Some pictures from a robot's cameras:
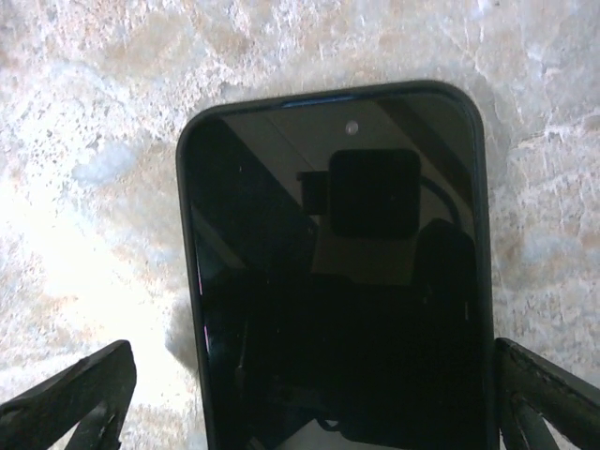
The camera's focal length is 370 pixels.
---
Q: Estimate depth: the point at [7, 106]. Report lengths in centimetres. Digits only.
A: 10.9
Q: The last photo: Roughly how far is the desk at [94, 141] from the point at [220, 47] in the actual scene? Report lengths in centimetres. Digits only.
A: 4.6
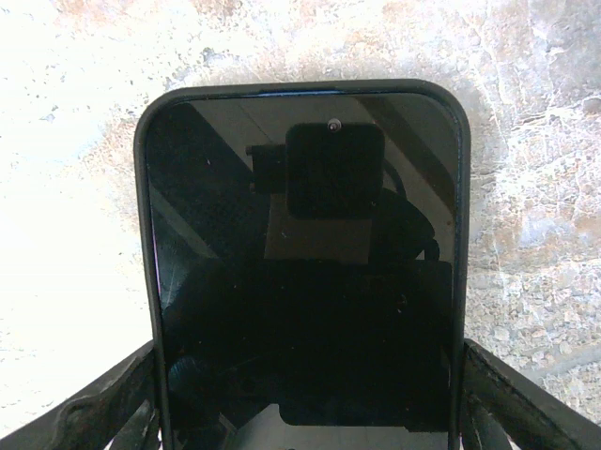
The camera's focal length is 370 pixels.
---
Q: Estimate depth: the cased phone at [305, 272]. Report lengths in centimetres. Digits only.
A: 8.5
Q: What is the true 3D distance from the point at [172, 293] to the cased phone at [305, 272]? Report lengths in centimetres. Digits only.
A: 3.2
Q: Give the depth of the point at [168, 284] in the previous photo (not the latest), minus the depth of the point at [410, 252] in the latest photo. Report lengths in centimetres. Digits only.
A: 2.2
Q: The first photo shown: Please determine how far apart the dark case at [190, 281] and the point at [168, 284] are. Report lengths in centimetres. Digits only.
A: 0.9
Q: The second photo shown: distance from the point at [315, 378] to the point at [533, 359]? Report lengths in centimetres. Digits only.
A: 6.0
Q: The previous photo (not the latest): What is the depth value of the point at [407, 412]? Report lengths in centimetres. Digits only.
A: 9.3
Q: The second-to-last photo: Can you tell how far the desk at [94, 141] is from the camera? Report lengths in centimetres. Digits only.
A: 10.6
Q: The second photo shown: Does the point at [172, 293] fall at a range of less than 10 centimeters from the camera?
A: Yep
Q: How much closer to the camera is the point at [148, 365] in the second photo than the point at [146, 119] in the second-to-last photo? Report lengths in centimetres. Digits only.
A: 2.1
